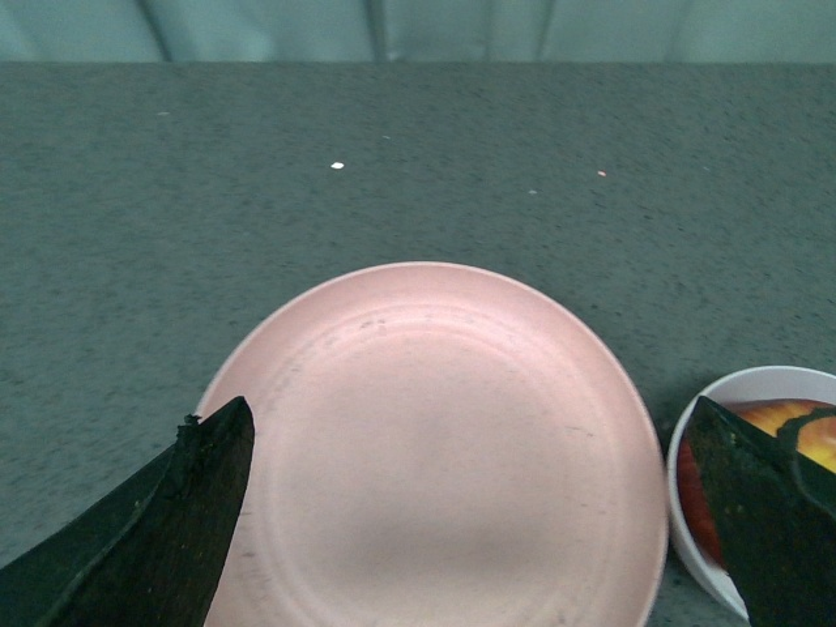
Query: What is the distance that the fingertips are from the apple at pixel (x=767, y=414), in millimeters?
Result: 173
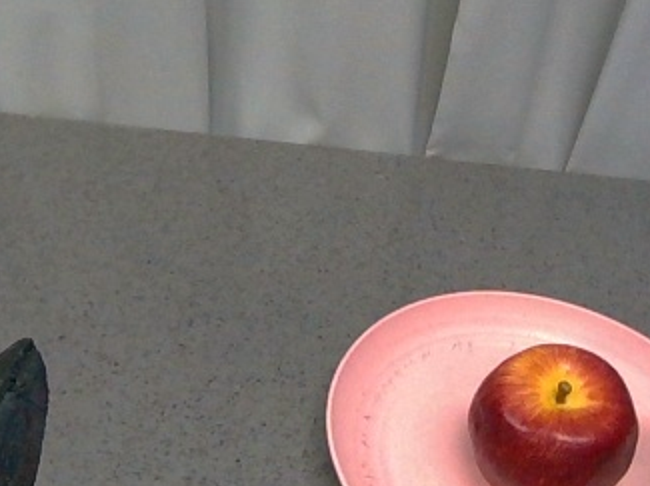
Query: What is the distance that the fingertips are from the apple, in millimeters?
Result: 304
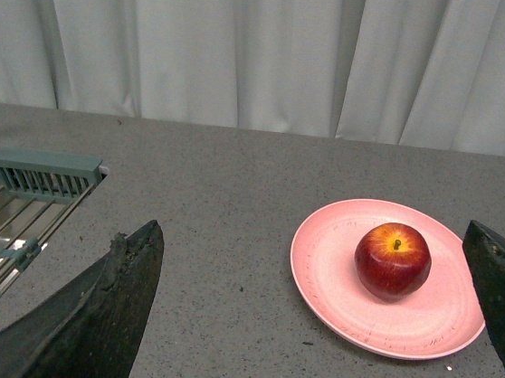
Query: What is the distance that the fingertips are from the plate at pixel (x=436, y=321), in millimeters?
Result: 366
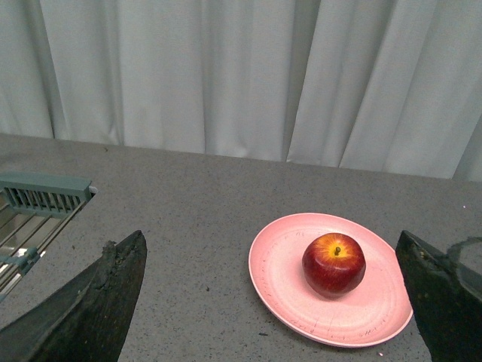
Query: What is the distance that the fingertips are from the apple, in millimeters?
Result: 303
